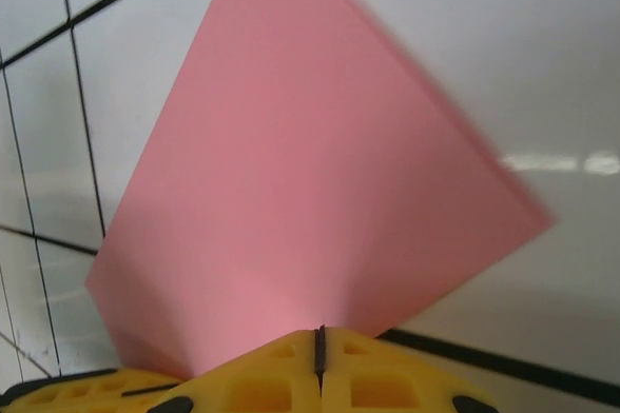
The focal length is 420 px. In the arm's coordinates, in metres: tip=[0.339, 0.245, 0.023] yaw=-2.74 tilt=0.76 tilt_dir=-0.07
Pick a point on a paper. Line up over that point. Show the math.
Paper: at (301, 184)
Going straight down, the gripper lands at: (350, 334)
Gap right in the image ≈ -0.013 m
Gap up in the image ≈ 0.036 m
Image right, in the arm's axes = (cos(yaw), sin(yaw)) = (cos(-2.74), sin(-2.74)) = (-0.920, -0.391)
Image up, in the arm's axes = (-sin(yaw), cos(yaw)) = (0.391, -0.920)
Move = gap right × image right + gap up × image up = -0.013 × (-0.920, -0.391) + 0.036 × (0.391, -0.920) = (0.026, -0.028) m
Target = tip + move = (0.339, 0.245) + (0.026, -0.028) = (0.365, 0.217) m
Distance to move = √(0.026² + (-0.028)²) = 0.038 m
Lined up to begin with (within 0.02 m)? 0.038 ≥ 0.02, so no
